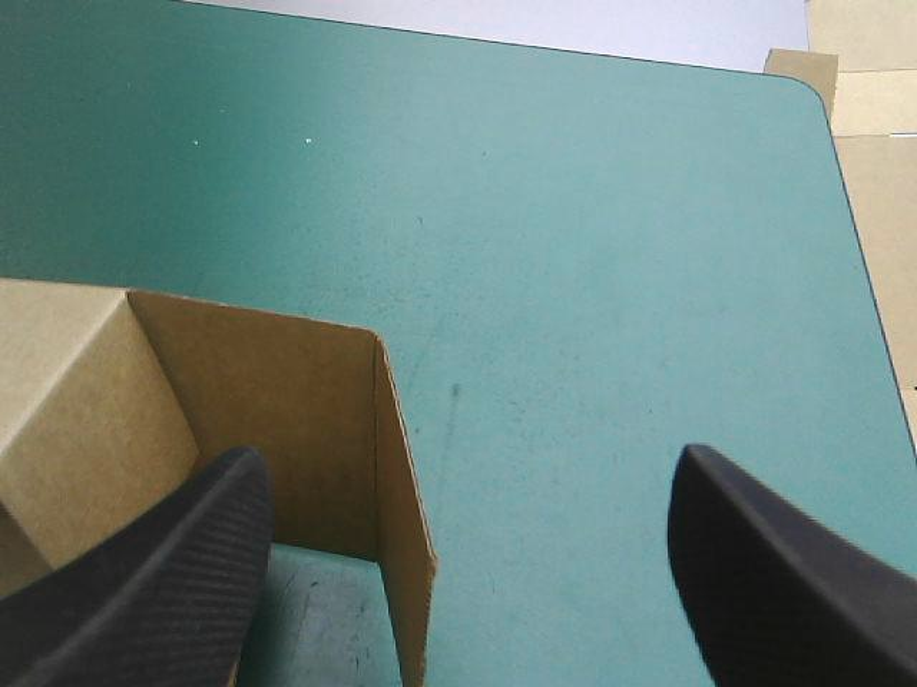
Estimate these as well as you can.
[request] What side-to-side motion aligns the claw with the teal-green cover near [599, 258]?
[a] 10.7 centimeters to the right
[b] 10.7 centimeters to the left
[reply] [a] 10.7 centimeters to the right
[request] I need the approach-axis distance from the fingertips to the teal-green cover near [599, 258].
[a] 26.8 centimeters
[b] 42.3 centimeters
[c] 17.0 centimeters
[reply] [b] 42.3 centimeters
[request] Must the jaws be moved left so they line up with the brown cardboard box near [129, 387]?
[a] Yes
[b] No
[reply] [a] Yes
[request] Determine the axial distance between the fingertips and the brown cardboard box near [129, 387].
[a] 8.0 centimeters
[b] 17.5 centimeters
[c] 37.9 centimeters
[d] 3.7 centimeters
[reply] [b] 17.5 centimeters
